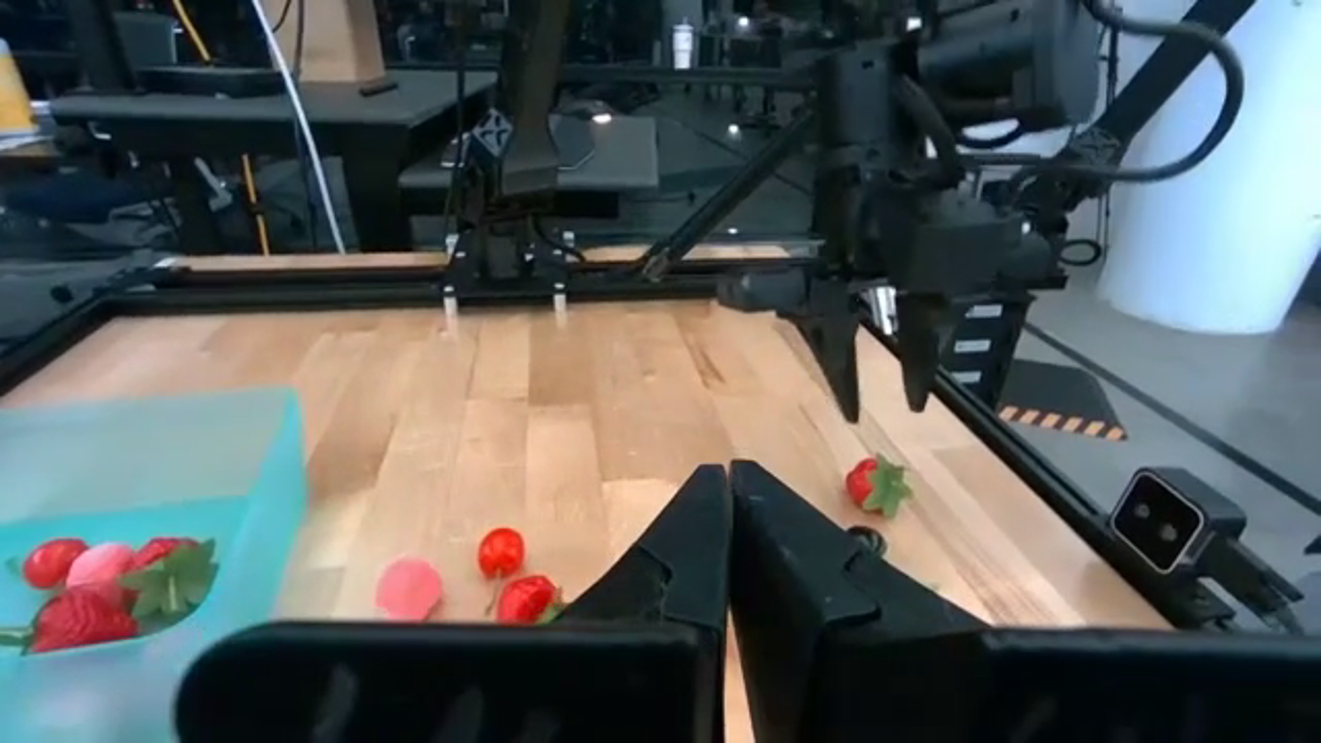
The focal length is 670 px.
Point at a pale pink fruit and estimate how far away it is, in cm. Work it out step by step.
Location: (409, 591)
Edges: (376, 589), (440, 589)
Apparent size = 440 - 376 = 64 px
Actual size ~ 2.9 cm
Distance = focal length * actual size / apparent size = 670 * 2.9 / 64 = 30.4 cm
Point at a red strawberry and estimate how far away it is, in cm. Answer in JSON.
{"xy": [79, 618], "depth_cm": 28.7}
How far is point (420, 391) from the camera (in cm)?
52.2
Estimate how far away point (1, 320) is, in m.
2.38
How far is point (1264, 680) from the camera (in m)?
0.04
